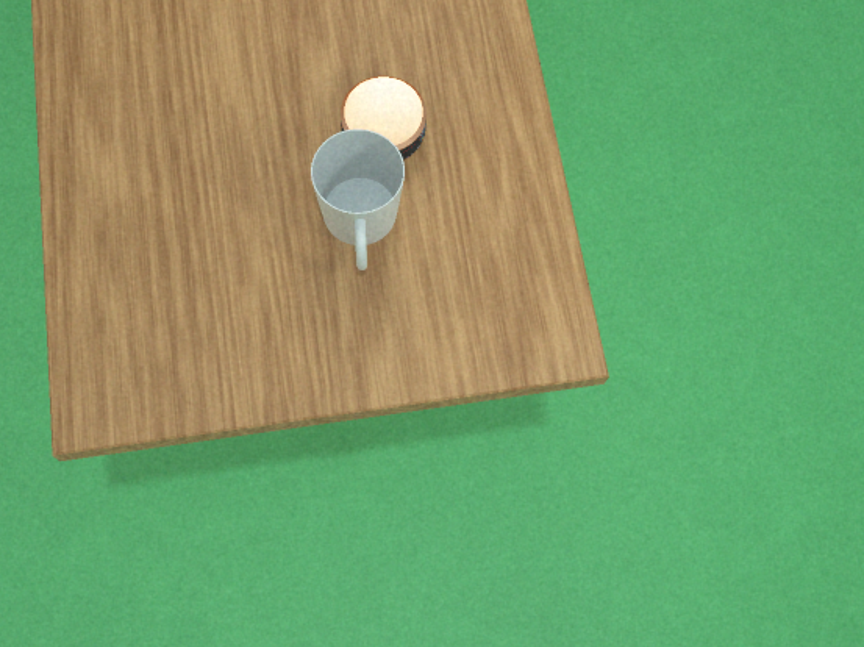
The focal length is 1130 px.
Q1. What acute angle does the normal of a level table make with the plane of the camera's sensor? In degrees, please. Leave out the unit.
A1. 72

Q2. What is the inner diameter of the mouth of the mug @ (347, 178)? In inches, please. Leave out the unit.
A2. 3

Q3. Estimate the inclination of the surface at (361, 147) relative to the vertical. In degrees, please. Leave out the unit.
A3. 4

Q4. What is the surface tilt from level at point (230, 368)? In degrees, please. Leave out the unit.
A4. 0

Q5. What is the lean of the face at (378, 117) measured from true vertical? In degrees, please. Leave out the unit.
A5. 90

